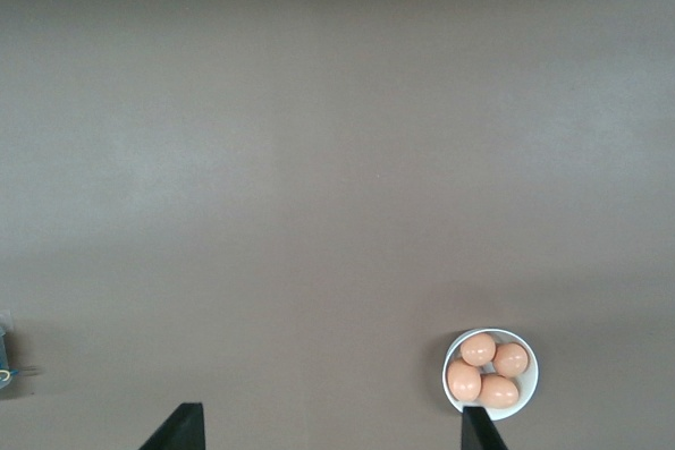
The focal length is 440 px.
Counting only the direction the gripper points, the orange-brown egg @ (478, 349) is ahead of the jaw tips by 0.354 m.
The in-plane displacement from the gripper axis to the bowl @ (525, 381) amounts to 0.211 m right and 0.138 m down.
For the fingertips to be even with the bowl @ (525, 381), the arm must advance 0.359 m.
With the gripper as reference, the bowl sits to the right.
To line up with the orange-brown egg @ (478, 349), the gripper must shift right.
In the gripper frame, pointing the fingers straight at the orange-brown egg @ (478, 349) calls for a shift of 0.149 m right and 0.095 m down.
